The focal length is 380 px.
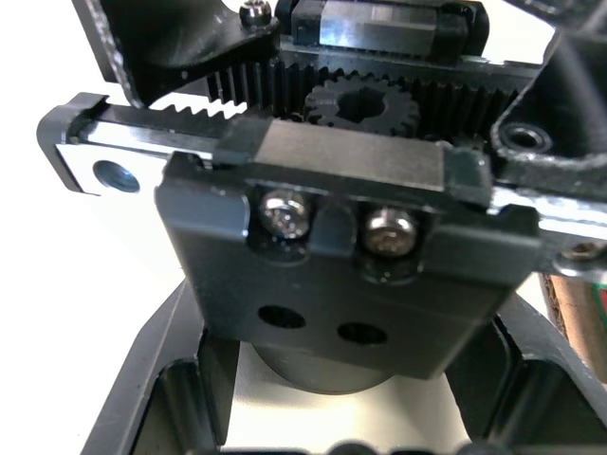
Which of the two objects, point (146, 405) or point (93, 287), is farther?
point (93, 287)

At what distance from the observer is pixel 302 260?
0.159ft

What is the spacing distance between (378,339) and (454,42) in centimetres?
5.0

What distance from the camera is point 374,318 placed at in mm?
52

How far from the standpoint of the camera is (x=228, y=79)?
0.07 metres

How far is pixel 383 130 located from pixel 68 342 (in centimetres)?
9.3

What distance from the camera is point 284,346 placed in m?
0.06

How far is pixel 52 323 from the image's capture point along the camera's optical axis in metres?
0.10

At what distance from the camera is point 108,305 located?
10.1 centimetres

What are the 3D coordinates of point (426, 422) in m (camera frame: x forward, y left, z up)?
(0.086, -0.028, -0.046)

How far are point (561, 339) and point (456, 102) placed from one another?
0.04 metres

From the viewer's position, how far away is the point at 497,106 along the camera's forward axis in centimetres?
6.3

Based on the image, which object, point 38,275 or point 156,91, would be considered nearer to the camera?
point 156,91

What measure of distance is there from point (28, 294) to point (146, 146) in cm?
7.7

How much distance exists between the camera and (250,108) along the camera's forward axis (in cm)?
6.7

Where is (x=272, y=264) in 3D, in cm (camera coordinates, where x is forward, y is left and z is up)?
(4.9, 0.4, -0.5)

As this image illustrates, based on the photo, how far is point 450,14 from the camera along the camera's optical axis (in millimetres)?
64

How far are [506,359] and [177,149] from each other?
63 mm

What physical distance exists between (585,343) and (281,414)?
81 mm

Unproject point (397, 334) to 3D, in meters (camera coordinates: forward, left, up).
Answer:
(0.053, -0.013, -0.015)

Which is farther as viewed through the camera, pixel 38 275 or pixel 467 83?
pixel 38 275
